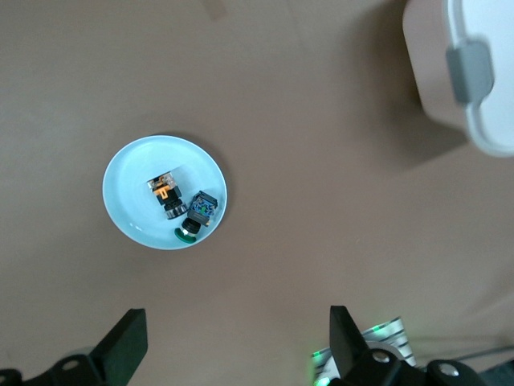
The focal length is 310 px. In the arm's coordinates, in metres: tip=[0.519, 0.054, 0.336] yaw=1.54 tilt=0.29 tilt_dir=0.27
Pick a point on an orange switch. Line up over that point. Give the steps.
Orange switch: at (165, 193)
Where the gripper would land: (232, 158)
Error right in the picture ≈ -0.099 m
Error up in the picture ≈ -0.037 m
Picture right, in the arm's axes = (cos(yaw), sin(yaw)) = (cos(1.54), sin(1.54)) = (0.031, 1.000)
Picture up, in the arm's axes = (-sin(yaw), cos(yaw)) = (-1.000, 0.031)
Move = error right · picture right + error up · picture up = -0.099 · (0.031, 1.000) + (-0.037) · (-1.000, 0.031) = (0.034, -0.100) m
Target = tip + move = (0.519, 0.054) + (0.034, -0.100) = (0.553, -0.046) m
Distance to move = √(0.034² + (-0.100)²) = 0.106 m
Already lined up (within 0.02 m)? 0.106 ≥ 0.02, so no
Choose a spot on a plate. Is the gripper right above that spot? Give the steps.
Plate: at (128, 218)
Where the gripper would land: (232, 158)
Error right in the picture ≈ -0.169 m
Error up in the picture ≈ -0.088 m
Picture right, in the arm's axes = (cos(yaw), sin(yaw)) = (cos(1.54), sin(1.54)) = (0.031, 1.000)
Picture up, in the arm's axes = (-sin(yaw), cos(yaw)) = (-1.000, 0.031)
Move = error right · picture right + error up · picture up = -0.169 · (0.031, 1.000) + (-0.088) · (-1.000, 0.031) = (0.083, -0.172) m
Target = tip + move = (0.519, 0.054) + (0.083, -0.172) = (0.602, -0.118) m
Distance to move = √(0.083² + (-0.172)²) = 0.191 m
Lined up (within 0.02 m)? 0.191 ≥ 0.02, so no
